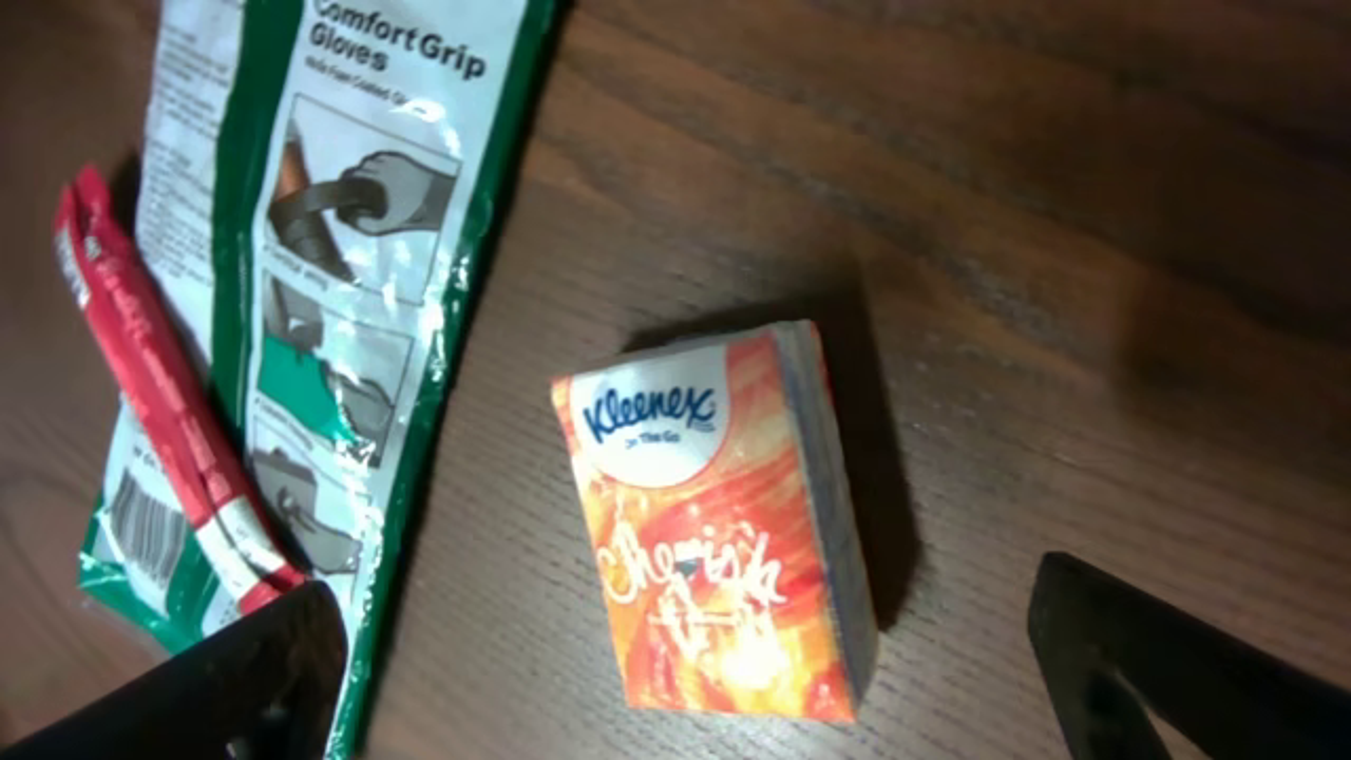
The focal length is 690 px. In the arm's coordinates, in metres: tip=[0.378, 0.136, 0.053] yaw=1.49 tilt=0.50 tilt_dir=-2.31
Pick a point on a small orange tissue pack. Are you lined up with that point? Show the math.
Small orange tissue pack: pixel (701, 433)
Going straight down, the gripper lands at: (742, 547)
Offset right in the image ≈ -0.008 m
Offset up in the image ≈ 0.020 m
Image right, in the arm's axes = (cos(yaw), sin(yaw)) = (cos(1.49), sin(1.49)) = (0.081, 0.997)
Image up, in the arm's axes = (-sin(yaw), cos(yaw)) = (-0.997, 0.081)
Move = offset right × image right + offset up × image up = -0.008 × (0.081, 0.997) + 0.020 × (-0.997, 0.081) = (-0.021, -0.006) m
Target = tip + move = (0.378, 0.136) + (-0.021, -0.006) = (0.357, 0.130) m
Distance to move = √((-0.021)² + (-0.006)²) = 0.022 m
Lined up (within 0.02 m)? 0.022 ≥ 0.02, so no
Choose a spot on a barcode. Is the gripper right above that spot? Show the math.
Barcode: pixel (148, 524)
Going straight down, the gripper lands at: (742, 547)
Offset right in the image ≈ -0.218 m
Offset up in the image ≈ -0.035 m (as if seen from straight overhead; perspective puts the point's pixel above the landing spot)
Image right, in the arm's axes = (cos(yaw), sin(yaw)) = (cos(1.49), sin(1.49)) = (0.081, 0.997)
Image up, in the arm's axes = (-sin(yaw), cos(yaw)) = (-0.997, 0.081)
Move = offset right × image right + offset up × image up = -0.218 × (0.081, 0.997) + (-0.035) × (-0.997, 0.081) = (0.017, -0.220) m
Target = tip + move = (0.378, 0.136) + (0.017, -0.220) = (0.395, -0.084) m
Distance to move = √(0.017² + (-0.220)²) = 0.221 m
Lined up (within 0.02 m)? 0.221 ≥ 0.02, so no
